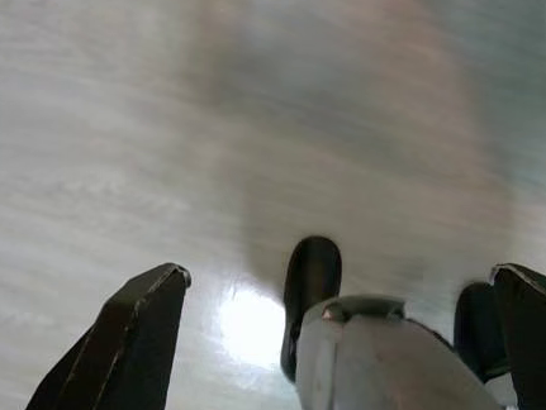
Please give distance of the surface at x=188, y=114 from the surface at x=222, y=252.
a: 35.3 cm
b: 76.5 cm
c: 7.5 cm
d: 16.3 cm
d
Find the distance between the surface at x=307, y=298 and the camera.
a: 56.0 cm
b: 24.9 cm
c: 37.3 cm
a
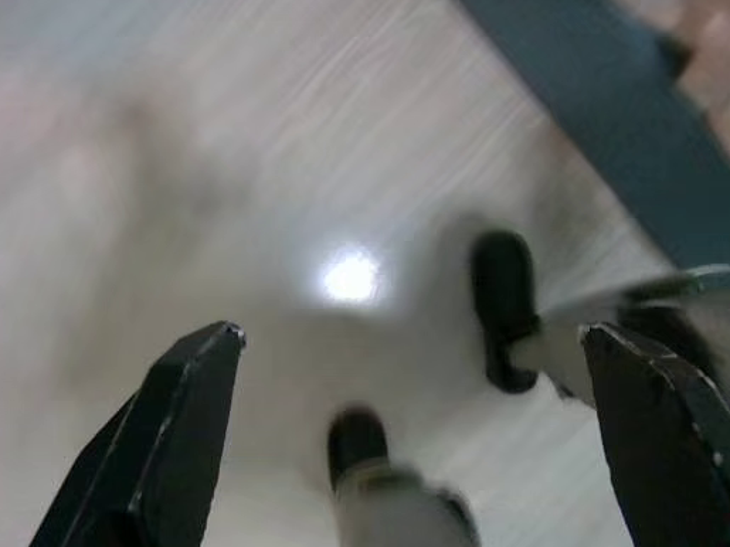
Please give distance of the surface at x=488, y=63 from the surface at x=247, y=183.
a: 17.8 cm
b: 6.0 cm
c: 30.7 cm
d: 10.3 cm
c
Find the distance between the surface at x=488, y=63 and the camera.
a: 15.7 cm
b: 32.2 cm
c: 135.9 cm
d: 66.2 cm
d
